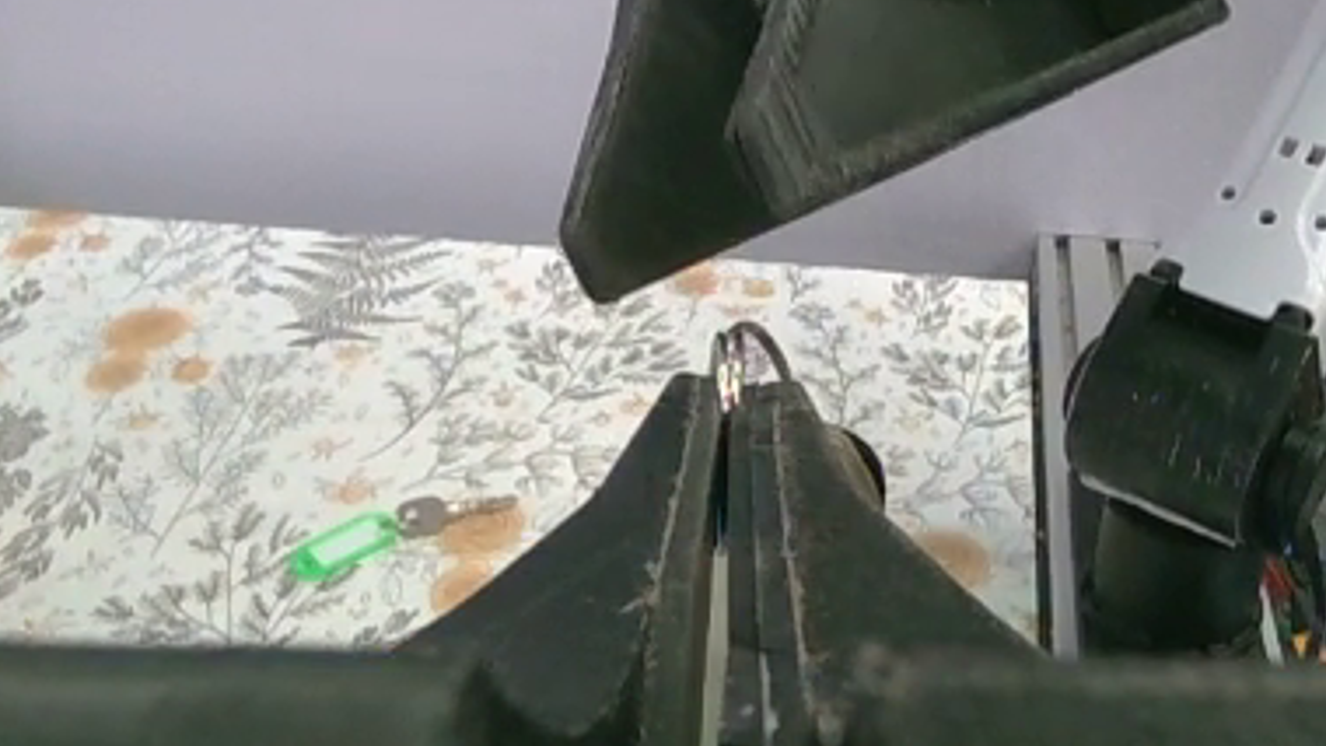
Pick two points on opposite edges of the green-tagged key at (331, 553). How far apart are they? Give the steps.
Real size ≈ 4.6 cm
Opposite edges: (292, 573), (392, 523)
Size in pixels = sqrt((392 - 292)^2 + (573 - 523)^2) = 112 px
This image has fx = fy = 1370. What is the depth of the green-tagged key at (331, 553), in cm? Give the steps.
Depth = focal length * real size / size in pixels = 1370 * 4.6 / 112 = 56.3 cm
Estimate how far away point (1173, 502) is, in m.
0.463
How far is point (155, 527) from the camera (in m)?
0.602
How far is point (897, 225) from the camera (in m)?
0.833
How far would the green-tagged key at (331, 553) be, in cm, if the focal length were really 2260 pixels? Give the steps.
Depth = focal length * real size / size in pixels = 2260 * 4.6 / 112 = 92.8 cm
